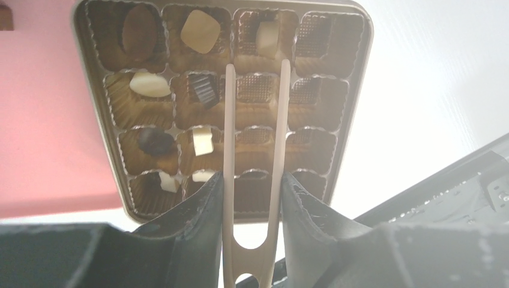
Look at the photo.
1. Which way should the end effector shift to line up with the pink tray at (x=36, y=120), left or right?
Left.
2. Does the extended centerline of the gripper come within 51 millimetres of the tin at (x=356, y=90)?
No.
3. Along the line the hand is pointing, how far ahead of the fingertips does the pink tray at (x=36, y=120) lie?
Roughly 81 millimetres.
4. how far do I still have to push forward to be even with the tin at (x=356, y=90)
Roughly 64 millimetres.
